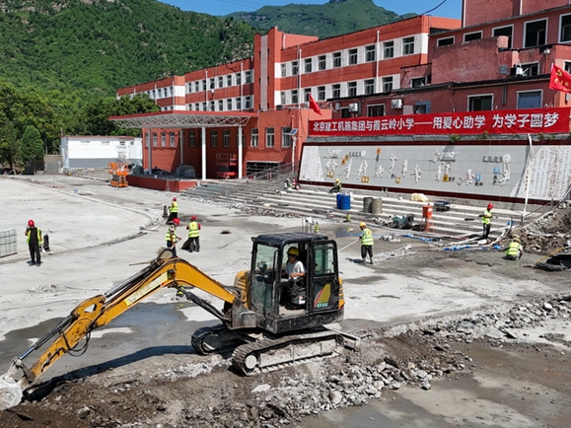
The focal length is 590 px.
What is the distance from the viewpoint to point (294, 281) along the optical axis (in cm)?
996

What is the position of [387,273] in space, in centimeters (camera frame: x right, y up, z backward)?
(319, -189, -1902)

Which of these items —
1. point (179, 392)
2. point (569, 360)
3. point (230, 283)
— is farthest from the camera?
point (230, 283)

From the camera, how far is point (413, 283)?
17663 millimetres

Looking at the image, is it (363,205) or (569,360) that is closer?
(569,360)

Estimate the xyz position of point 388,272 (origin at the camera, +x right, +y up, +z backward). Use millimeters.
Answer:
(3248, -1874, -19168)

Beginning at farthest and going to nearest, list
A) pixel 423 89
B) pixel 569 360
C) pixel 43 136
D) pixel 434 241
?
pixel 43 136, pixel 423 89, pixel 434 241, pixel 569 360

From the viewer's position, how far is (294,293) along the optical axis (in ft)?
32.7

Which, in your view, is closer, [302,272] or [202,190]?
[302,272]

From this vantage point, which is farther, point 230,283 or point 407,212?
point 407,212

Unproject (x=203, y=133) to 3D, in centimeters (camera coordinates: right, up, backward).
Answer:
(-684, 669, -4922)

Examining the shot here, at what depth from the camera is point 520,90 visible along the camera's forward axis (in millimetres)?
32342

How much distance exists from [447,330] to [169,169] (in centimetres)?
5088

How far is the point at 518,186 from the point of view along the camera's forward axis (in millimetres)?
28123

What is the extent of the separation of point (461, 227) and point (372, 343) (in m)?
16.6

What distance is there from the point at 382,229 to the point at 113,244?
12515mm

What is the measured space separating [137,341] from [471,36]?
37348 mm

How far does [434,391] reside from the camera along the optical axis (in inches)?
397

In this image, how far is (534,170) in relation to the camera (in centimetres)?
2767

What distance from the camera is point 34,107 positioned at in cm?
7169

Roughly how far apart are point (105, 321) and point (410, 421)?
15.5 ft

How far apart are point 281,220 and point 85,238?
10.5 meters

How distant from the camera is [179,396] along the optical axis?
9.16 m
